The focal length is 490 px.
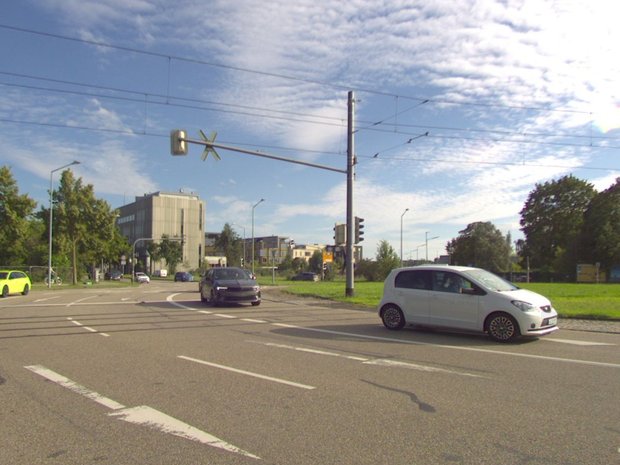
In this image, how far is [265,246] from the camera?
50866 mm

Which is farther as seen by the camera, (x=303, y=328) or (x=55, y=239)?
(x=55, y=239)

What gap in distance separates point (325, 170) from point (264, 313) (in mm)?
7448

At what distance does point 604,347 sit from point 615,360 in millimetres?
1405

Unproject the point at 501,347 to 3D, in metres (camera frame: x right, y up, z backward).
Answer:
(3.38, -2.00, -9.23)

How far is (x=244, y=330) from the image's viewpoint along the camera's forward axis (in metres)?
11.2

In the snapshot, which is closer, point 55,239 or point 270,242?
point 55,239

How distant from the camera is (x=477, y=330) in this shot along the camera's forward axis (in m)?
10.2

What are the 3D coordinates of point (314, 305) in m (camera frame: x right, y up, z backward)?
(0.12, -2.72, -18.75)

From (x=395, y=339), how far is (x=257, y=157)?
1096 cm

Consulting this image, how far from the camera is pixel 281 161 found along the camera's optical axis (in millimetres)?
19877

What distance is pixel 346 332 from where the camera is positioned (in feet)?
36.2

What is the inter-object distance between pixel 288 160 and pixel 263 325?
30.1 feet

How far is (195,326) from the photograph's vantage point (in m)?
11.8

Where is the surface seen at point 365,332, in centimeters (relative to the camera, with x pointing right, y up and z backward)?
(121, -219, -1118)

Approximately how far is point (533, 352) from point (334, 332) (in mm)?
4059

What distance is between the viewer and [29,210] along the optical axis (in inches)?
1313

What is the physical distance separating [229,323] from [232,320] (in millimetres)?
761

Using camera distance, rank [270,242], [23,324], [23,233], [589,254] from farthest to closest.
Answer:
1. [589,254]
2. [270,242]
3. [23,233]
4. [23,324]

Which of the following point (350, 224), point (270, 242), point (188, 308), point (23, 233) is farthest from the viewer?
point (270, 242)

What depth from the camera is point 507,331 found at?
9968mm

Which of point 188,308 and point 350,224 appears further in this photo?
point 350,224

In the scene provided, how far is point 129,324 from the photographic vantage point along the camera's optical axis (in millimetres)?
12321
